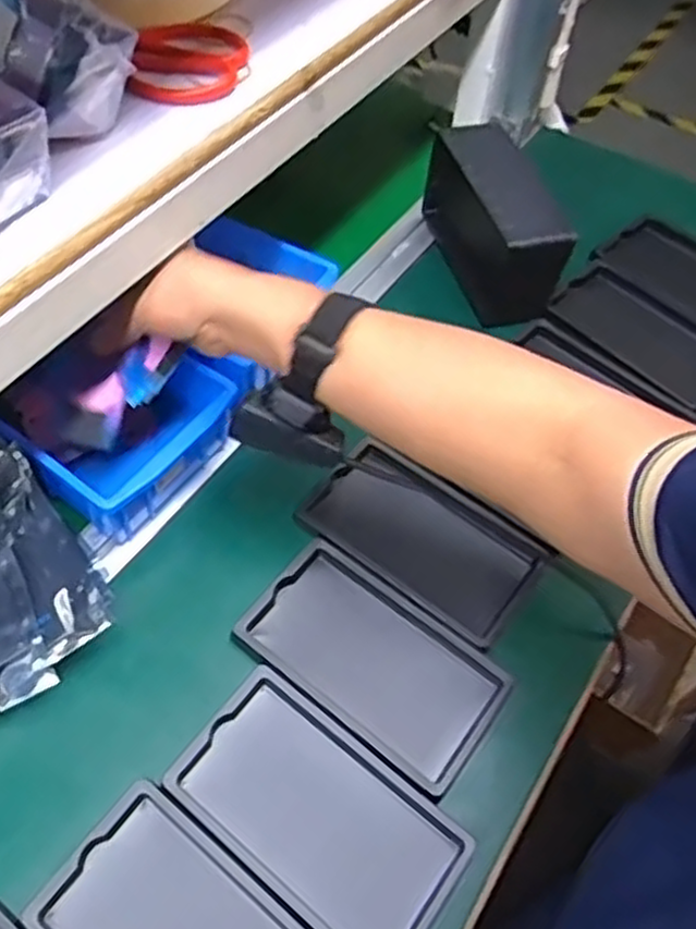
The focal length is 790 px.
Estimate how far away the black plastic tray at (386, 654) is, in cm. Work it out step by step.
Edges: (274, 586), (476, 744)
True size ~ 16.5 cm
Size in the image = sqrt((476 - 274)**2 + (744 - 586)**2) = 256 px
Depth = focal length * true size / size in the image = 790 * 16.5 / 256 = 50.9 cm
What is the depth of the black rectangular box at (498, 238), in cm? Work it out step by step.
Edges: (443, 130), (543, 313)
True size ~ 18.2 cm
Size in the image = sqrt((543 - 443)**2 + (313 - 130)**2) = 209 px
Depth = focal length * true size / size in the image = 790 * 18.2 / 209 = 68.8 cm
